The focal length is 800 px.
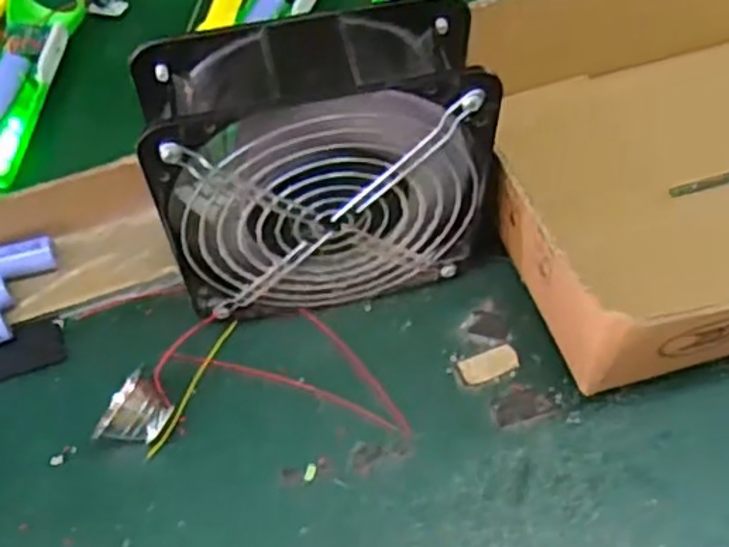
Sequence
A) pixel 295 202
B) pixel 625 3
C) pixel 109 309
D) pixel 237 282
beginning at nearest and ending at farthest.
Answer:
pixel 295 202 < pixel 237 282 < pixel 109 309 < pixel 625 3

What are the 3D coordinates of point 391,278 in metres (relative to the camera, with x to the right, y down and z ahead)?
(0.014, 0.003, 0.419)

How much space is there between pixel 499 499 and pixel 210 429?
14.7 centimetres

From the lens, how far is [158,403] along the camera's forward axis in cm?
38.2

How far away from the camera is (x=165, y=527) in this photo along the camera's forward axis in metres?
0.369

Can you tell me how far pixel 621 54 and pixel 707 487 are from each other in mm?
269

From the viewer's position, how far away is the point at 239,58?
34.4 centimetres

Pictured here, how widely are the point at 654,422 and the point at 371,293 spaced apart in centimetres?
15.5

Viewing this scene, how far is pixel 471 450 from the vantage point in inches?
15.31

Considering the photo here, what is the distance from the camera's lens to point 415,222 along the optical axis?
383 millimetres

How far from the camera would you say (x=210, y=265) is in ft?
1.224

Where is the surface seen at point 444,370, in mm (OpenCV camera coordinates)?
(41, 50, 412)

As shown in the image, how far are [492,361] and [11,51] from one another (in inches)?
14.56

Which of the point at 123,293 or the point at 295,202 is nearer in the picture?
the point at 295,202

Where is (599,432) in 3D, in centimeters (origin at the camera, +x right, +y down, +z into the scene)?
(11.5, 7.8, 39.3)

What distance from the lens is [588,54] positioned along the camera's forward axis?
1.640ft

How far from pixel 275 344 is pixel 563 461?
0.519 feet

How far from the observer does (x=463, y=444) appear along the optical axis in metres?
0.390

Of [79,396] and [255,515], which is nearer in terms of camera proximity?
[255,515]

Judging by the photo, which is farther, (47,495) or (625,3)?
(625,3)

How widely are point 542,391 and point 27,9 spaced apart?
0.447m

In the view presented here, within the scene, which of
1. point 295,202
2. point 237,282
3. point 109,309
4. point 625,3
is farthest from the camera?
point 625,3

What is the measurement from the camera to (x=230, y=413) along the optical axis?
15.86 inches
